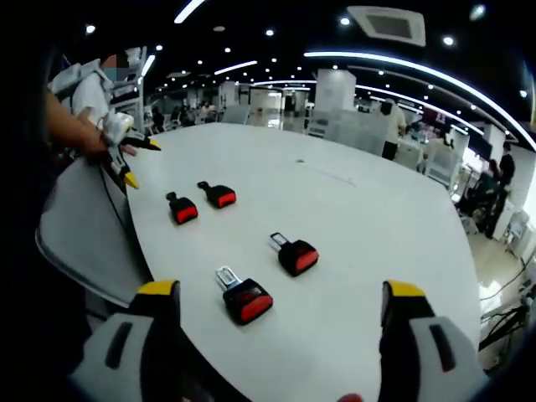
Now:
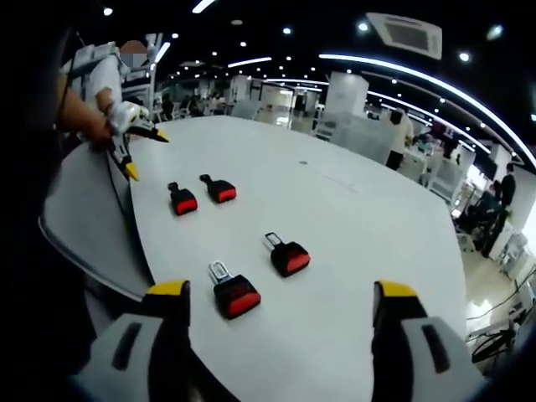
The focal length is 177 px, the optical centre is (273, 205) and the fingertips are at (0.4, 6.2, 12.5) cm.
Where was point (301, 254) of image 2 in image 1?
[308, 251]
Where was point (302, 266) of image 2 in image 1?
[311, 264]
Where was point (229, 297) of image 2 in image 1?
[240, 303]
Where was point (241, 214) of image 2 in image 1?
[243, 218]
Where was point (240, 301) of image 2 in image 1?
[252, 305]
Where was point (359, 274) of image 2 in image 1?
[367, 267]
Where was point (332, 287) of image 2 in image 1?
[342, 283]
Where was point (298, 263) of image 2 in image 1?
[307, 261]
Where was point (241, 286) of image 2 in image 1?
[251, 290]
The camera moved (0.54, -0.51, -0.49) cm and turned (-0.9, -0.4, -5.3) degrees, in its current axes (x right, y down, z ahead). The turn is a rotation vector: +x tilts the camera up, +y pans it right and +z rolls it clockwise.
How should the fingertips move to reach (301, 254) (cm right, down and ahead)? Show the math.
Match in image 1: (308, 251)
Lens distortion: small
Without the rotation = (308, 251) rotated by (0.9, 0.4, 5.3) degrees = (305, 251)
Disparity in x = 305 - 301 = 4 px, too small to triangulate
Depth ≈ 26.3 cm
Right of the camera ≈ 4.2 cm
Down from the camera ≈ 7.5 cm
Offset = (right, down, depth) - fingertips = (4.2, 7.5, 26.3) - (0.4, 6.2, 12.5) = (3.8, 1.3, 13.8) cm
Between the fingers? no
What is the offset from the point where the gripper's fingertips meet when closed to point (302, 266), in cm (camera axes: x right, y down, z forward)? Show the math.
Match in image 1: (311, 264)
Lens distortion: small
Without the rotation = (311, 264) rotated by (0.9, 0.4, 5.3) degrees = (307, 264)
Disparity in x = 307 - 302 = 5 px, too small to triangulate
Depth ≈ 26.4 cm
Right of the camera ≈ 4.6 cm
Down from the camera ≈ 9.6 cm
Offset = (right, down, depth) - fingertips = (4.6, 9.6, 26.4) - (0.4, 6.2, 12.5) = (4.2, 3.4, 13.9) cm
Between the fingers? no
